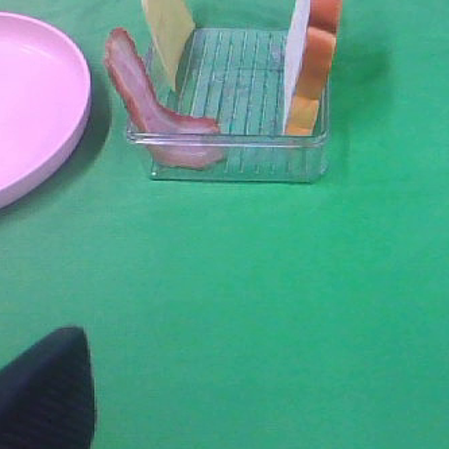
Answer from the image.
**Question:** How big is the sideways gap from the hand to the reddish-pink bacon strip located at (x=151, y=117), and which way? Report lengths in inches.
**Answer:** left by 3.6 inches

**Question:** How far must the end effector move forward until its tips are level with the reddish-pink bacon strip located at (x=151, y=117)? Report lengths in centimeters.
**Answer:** 33.5 centimeters

